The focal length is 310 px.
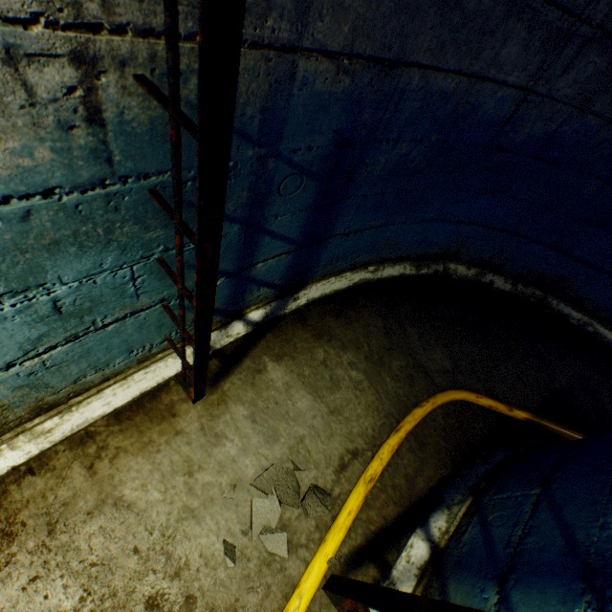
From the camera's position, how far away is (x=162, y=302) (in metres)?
1.38

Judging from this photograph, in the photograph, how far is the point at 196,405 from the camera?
1.77 m

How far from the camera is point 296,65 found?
0.97 metres

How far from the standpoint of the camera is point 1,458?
132cm

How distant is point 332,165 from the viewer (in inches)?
58.2

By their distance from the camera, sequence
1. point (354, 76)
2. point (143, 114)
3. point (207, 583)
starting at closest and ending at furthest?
1. point (143, 114)
2. point (354, 76)
3. point (207, 583)

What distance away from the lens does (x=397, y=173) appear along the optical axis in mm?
1886

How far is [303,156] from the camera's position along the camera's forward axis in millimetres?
1302

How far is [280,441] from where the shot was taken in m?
1.79

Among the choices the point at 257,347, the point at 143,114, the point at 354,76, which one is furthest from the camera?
the point at 257,347

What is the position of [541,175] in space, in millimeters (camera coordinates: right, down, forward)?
(1863, -1031, 2418)

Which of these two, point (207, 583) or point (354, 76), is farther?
point (207, 583)

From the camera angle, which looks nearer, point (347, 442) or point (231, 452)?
point (231, 452)

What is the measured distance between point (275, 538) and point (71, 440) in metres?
1.11

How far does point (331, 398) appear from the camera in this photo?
2.04 meters

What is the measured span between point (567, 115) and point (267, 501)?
3.03 meters

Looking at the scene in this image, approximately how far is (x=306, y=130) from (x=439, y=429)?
6.69ft

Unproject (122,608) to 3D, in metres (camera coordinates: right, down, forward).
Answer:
(-0.74, 1.22, 1.24)

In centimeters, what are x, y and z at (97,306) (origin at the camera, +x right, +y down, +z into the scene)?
(-78, 0, 114)

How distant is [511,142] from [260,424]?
2.51 m

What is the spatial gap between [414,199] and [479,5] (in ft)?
3.55

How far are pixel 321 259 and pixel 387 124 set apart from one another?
0.95 metres

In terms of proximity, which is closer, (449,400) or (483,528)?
(483,528)
